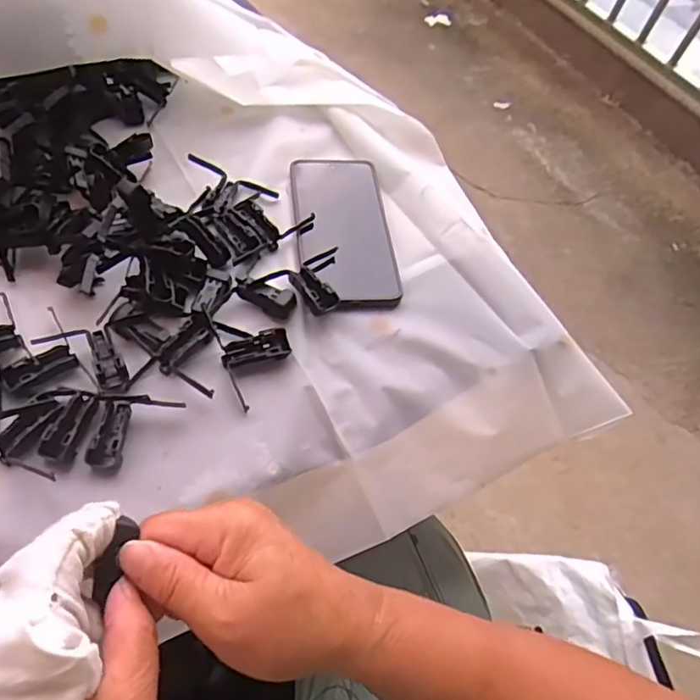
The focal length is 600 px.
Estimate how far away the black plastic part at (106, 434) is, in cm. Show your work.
Opposite edges: (114, 402), (101, 472)
Actual size across the line of sight ≈ 4.6 cm
Apparent size = √((114 − 101)² + (472 − 402)²) = 71 px
Depth = focal length × actual size / apparent size = 600 × 4.6 / 71 = 38.9 cm
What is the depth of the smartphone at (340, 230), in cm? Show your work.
Opposite edges: (323, 160), (358, 306)
Actual size across the line of sight ≈ 12.8 cm
Apparent size = √((358 − 323)² + (306 − 160)²) = 150 px
Depth = focal length × actual size / apparent size = 600 × 12.8 / 150 = 51.2 cm
